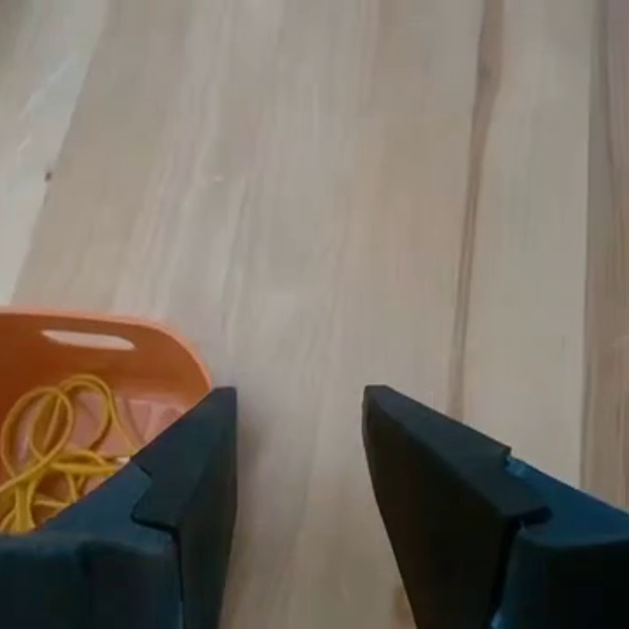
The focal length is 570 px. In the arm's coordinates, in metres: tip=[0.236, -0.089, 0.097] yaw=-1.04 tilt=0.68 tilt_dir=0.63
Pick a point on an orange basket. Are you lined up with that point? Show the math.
Orange basket: pixel (39, 420)
Spot straight below the gripper: (296, 465)
Error right in the picture ≈ -0.101 m
Error up in the picture ≈ 0.018 m
Picture right, in the arm's axes = (cos(yaw), sin(yaw)) = (cos(-1.04), sin(-1.04)) = (0.506, -0.862)
Picture up, in the arm's axes = (-sin(yaw), cos(yaw)) = (0.862, 0.506)
Move = error right · picture right + error up · picture up = -0.101 · (0.506, -0.862) + 0.018 · (0.862, 0.506) = (-0.036, 0.096) m
New position = tip + move = (0.236, -0.089) + (-0.036, 0.096) = (0.200, 0.007) m
Length of the move = √((-0.036)² + 0.096²) = 0.103 m
Lined up (within 0.02 m)? 0.103 ≥ 0.02, so no
